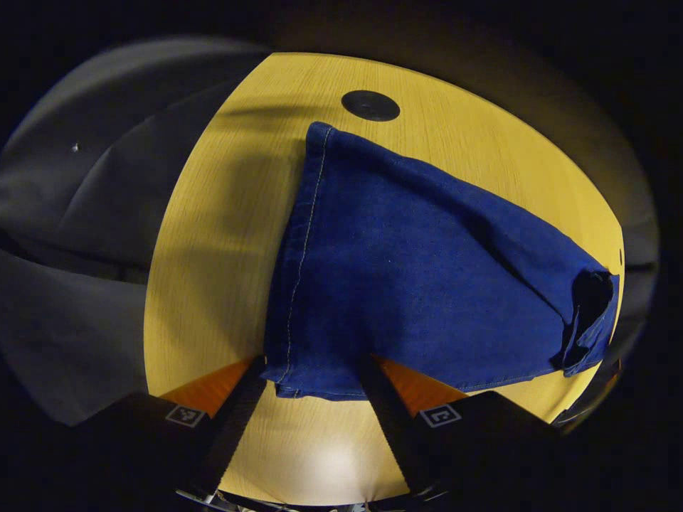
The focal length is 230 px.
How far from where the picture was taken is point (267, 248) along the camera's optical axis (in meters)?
0.15

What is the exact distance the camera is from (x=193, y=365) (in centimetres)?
12.7

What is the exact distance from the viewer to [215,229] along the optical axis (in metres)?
0.14

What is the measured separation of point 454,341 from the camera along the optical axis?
5.80 inches

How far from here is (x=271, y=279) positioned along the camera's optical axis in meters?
0.14

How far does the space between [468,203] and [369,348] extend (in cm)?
14.4

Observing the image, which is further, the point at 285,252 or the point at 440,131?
the point at 440,131

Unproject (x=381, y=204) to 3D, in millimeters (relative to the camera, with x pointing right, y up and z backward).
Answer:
(28, 40, -155)

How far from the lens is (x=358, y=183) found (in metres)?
0.16

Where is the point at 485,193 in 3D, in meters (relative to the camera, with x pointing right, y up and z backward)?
(0.130, 0.063, -0.170)

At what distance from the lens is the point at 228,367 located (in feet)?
0.38

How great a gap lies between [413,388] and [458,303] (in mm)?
84

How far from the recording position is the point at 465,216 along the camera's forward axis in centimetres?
16.2

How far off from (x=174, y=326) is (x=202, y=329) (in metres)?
0.03

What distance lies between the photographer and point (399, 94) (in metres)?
0.18

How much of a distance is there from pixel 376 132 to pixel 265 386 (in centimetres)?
24.2

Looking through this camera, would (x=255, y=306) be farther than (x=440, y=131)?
No

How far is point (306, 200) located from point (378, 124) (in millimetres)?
109

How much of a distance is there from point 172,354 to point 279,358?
0.09 m

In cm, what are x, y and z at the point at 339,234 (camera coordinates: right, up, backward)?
(-0.1, 1.6, -15.1)
